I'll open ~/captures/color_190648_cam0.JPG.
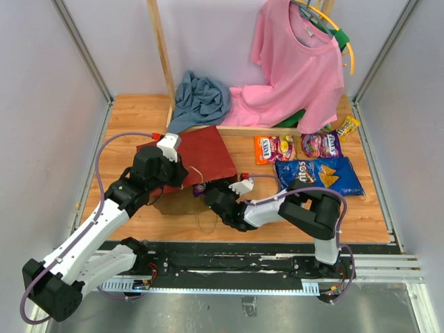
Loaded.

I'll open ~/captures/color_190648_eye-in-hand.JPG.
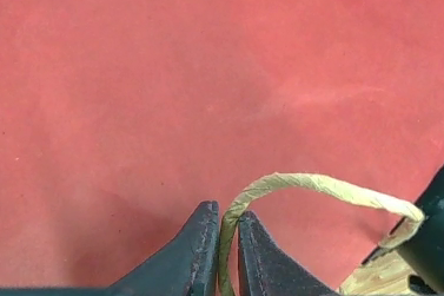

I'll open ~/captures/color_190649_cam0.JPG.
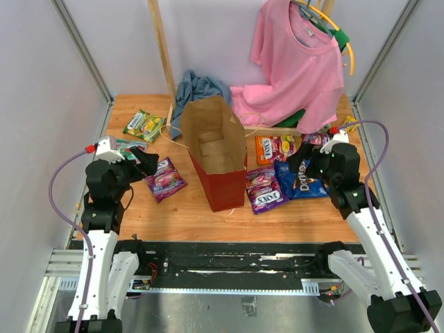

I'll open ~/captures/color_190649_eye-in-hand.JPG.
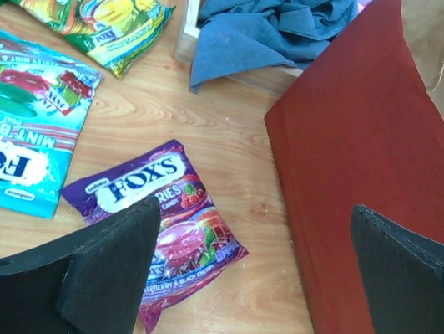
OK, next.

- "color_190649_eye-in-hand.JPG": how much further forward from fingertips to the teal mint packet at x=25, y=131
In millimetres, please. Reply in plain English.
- 132 millimetres along the approach axis.
